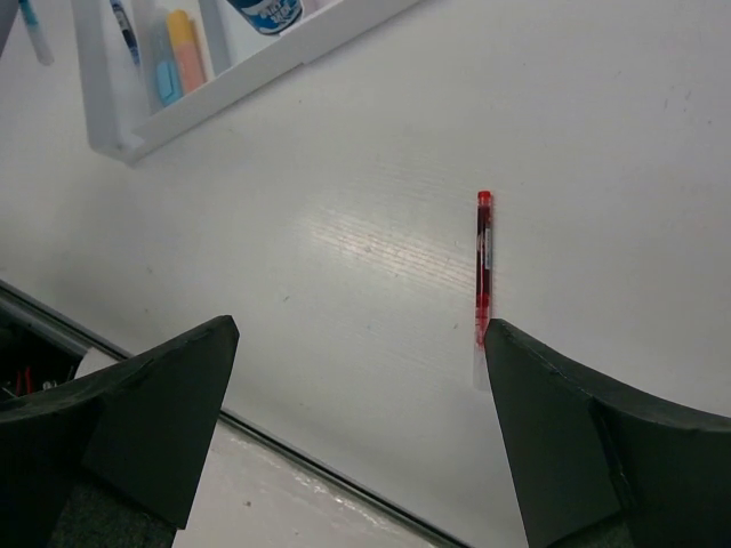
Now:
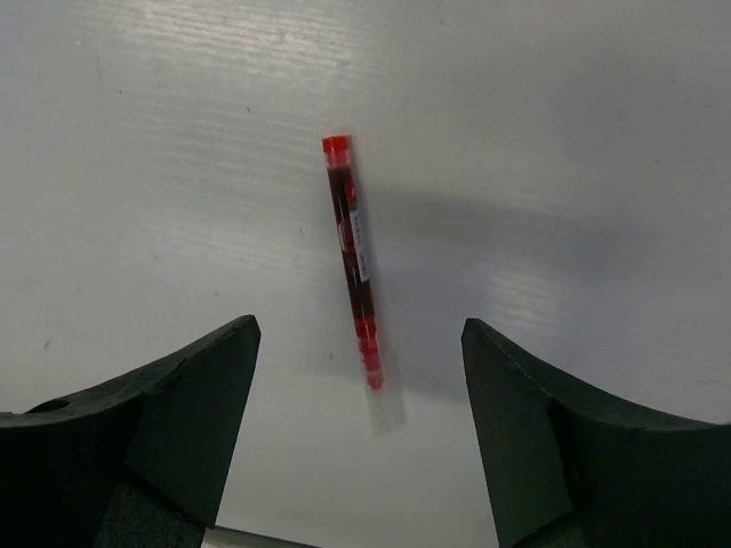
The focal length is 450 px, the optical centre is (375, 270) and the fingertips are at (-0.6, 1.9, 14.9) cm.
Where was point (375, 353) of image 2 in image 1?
[485, 319]
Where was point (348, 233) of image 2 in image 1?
[483, 241]
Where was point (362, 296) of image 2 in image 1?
[484, 279]
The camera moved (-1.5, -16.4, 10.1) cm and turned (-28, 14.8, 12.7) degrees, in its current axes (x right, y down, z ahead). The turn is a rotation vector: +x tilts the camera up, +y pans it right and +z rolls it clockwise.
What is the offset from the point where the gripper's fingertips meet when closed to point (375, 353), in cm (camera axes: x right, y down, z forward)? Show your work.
Same point in image 1: (485, 319)
Lens distortion: small
Without the rotation = (485, 319) rotated by (28, -14.8, -12.7) degrees = (352, 79)
Shift in y = 79 - 353 = -274 px
Pixels from centre = 79 - 270 = -191 px
Depth = (focal length · move down - pixels from centre · move ahead) / shift = (450 · (-16.4) - (-191) · 10.1) / (-274) = (-7380 - (-1929.1)) / (-274) = -5450.9 / (-274) = 19.9 cm
Right of the camera = (x - centre x) · depth / focal length = (375 - 375) · 19.9 / 450 = 0.0 cm
Down from the camera = (y - centre y) · depth / focal length = (353 - 270) · 19.9 / 450 = 3.7 cm
Offset = (right, down, depth) - fingertips = (0.0, 3.7, 19.9) - (-0.6, 1.9, 14.9) = (0.6, 1.8, 5.0) cm
Between the fingers? no
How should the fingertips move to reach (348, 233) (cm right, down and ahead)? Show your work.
Same point in image 1: (483, 241)
Lens distortion: small
Without the rotation = (483, 241) rotated by (28, -14.8, -12.7) degrees = (334, -17)
Shift in y = -17 - 233 = -250 px
Pixels from centre = -17 - 270 = -287 px
Depth = (focal length · move down - pixels from centre · move ahead) / shift = (450 · (-16.4) - (-287) · 10.1) / (-250) = (-7380 - (-2898.7)) / (-250) = -4481.3 / (-250) = 17.9 cm
Right of the camera = (x - centre x) · depth / focal length = (348 - 375) · 17.9 / 450 = -1.1 cm
Down from the camera = (y - centre y) · depth / focal length = (233 - 270) · 17.9 / 450 = -1.5 cm
Offset = (right, down, depth) - fingertips = (-1.1, -1.5, 17.9) - (-0.6, 1.9, 14.9) = (-0.5, -3.4, 3.0) cm
Between the fingers? no
